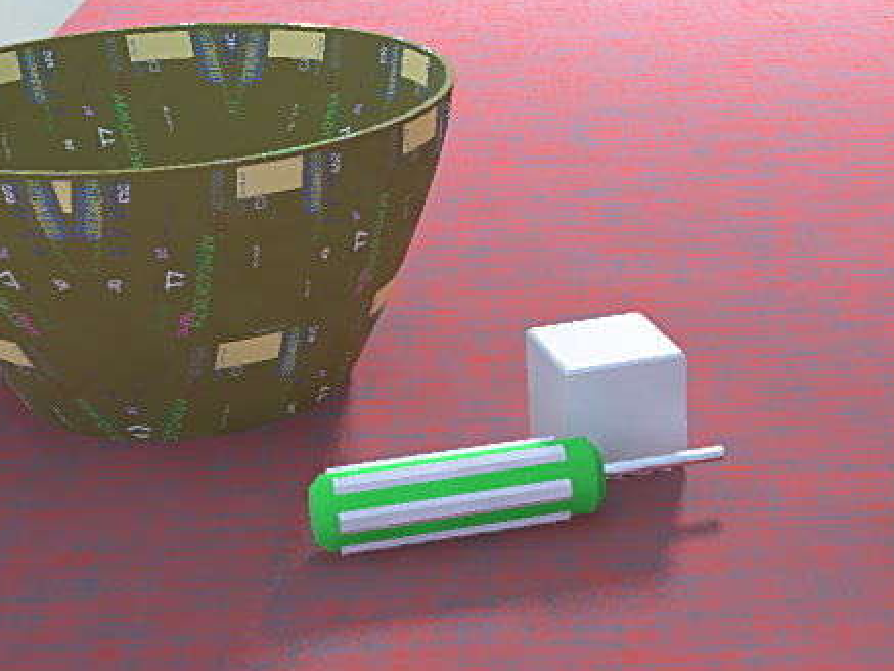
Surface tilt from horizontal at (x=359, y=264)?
67 degrees
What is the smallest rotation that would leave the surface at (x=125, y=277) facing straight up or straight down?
69 degrees
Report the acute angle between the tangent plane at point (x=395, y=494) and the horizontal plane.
53 degrees
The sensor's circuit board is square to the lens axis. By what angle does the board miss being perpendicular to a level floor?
21 degrees
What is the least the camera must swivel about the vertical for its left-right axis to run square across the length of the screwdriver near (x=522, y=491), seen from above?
78 degrees
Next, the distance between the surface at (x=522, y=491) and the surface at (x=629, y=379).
4.6 cm
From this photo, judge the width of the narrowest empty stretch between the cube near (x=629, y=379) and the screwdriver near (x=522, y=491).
0.4 cm
